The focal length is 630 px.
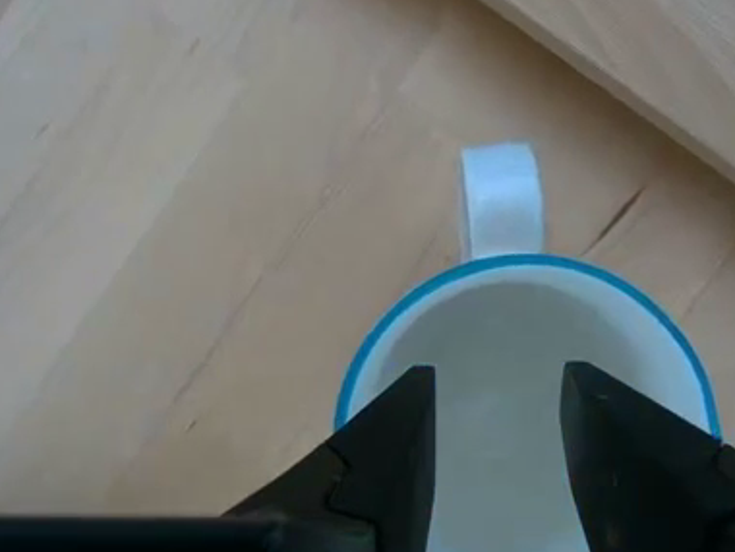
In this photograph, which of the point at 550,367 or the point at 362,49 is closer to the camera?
the point at 550,367

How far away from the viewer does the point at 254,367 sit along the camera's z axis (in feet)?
0.790

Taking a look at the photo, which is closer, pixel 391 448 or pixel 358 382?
pixel 391 448

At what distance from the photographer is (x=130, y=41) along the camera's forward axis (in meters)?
0.246

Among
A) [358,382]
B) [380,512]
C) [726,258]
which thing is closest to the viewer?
[380,512]

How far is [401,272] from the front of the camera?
238 mm

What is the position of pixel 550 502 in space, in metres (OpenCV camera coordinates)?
(0.042, 0.052, 0.138)

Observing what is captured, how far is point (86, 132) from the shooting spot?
246 millimetres

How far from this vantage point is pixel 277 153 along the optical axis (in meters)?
0.242

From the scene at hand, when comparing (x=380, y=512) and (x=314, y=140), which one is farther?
(x=314, y=140)

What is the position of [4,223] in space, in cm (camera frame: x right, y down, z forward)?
(-13.5, -1.9, 24.7)

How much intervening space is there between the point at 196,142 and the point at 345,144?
2.21 inches

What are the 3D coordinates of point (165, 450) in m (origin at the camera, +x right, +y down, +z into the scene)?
(-0.075, 0.066, 0.242)

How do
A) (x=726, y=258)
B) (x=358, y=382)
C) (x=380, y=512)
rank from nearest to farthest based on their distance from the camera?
1. (x=380, y=512)
2. (x=358, y=382)
3. (x=726, y=258)

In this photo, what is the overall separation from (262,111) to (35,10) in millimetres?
93

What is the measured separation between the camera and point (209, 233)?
0.243m

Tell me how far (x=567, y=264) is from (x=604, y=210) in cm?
11.5

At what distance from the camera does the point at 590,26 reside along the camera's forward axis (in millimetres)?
192

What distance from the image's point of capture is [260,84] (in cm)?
24.3

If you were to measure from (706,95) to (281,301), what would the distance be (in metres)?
0.163

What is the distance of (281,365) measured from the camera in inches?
9.45

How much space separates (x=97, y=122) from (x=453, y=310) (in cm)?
17.7

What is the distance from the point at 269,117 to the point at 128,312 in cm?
9.1
